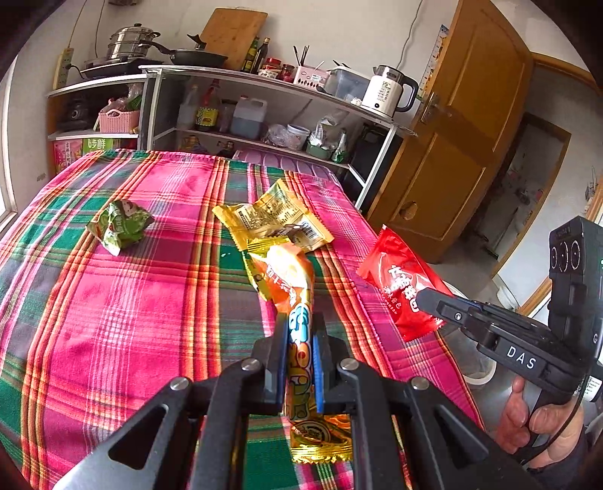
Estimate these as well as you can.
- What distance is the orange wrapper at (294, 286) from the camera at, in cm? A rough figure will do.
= 11
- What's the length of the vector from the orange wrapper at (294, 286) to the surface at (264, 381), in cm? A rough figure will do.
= 5
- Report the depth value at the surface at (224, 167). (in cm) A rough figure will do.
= 40
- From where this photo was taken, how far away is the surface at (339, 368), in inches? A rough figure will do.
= 3
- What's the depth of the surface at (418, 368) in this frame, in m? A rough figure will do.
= 0.19
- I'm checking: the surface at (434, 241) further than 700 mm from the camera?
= Yes
